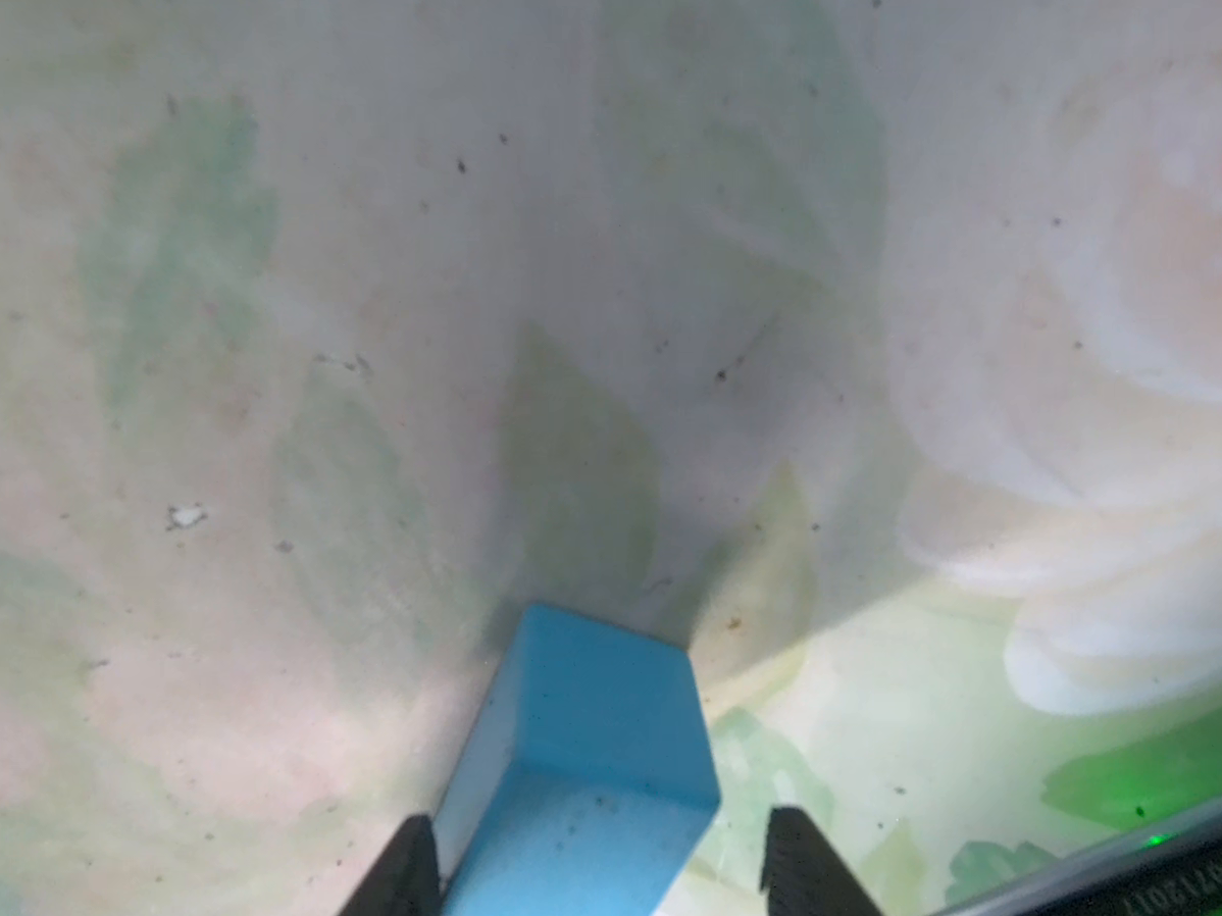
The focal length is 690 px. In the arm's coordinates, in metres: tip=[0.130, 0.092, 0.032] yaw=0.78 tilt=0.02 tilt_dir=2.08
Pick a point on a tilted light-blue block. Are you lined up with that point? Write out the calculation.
Tilted light-blue block: pixel (576, 820)
Where the gripper would land: (588, 829)
Gap right in the picture ≈ -0.001 m
Gap up in the picture ≈ 0.011 m
Picture right, in the arm's axes = (cos(yaw), sin(yaw)) = (cos(0.78), sin(0.78)) = (0.711, 0.703)
Picture up, in the arm's axes = (-sin(yaw), cos(yaw)) = (-0.703, 0.711)
Move = gap right * picture right + gap up * picture up = -0.001 * (0.711, 0.703) + 0.011 * (-0.703, 0.711) = (-0.008, 0.007) m
New position = tip + move = (0.130, 0.092) + (-0.008, 0.007) = (0.122, 0.099) m
Distance to move = sqrt((-0.008)^2 + 0.007^2) = 0.011 m
Lined up (within 0.02 m)? 0.011 < 0.02, so yes
